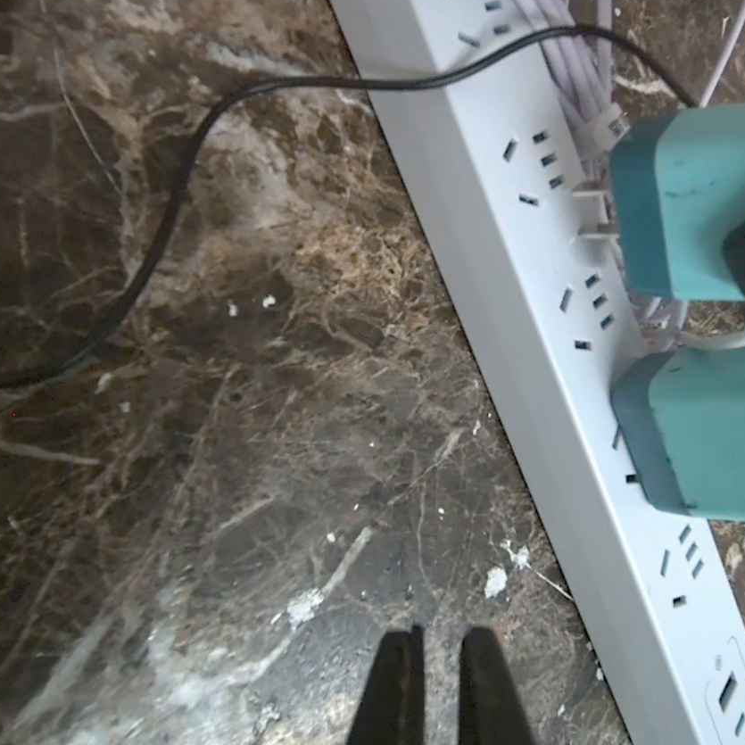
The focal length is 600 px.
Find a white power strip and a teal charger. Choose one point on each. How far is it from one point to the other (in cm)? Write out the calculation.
White power strip: pixel (488, 165), depth ≈ 15.9 cm
Teal charger: pixel (721, 415), depth ≈ 15.4 cm
Offset across the image ≈ 8.6 cm
Depth offset = 15.9 - 15.4 = 0.5 cm
Straight-line distance = √(offset across the image² + depth offset²) = √(8.6² + 0.5²) = 8.6 cm
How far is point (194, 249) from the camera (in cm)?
13.9
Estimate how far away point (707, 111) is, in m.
0.144
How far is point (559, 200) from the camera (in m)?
0.175
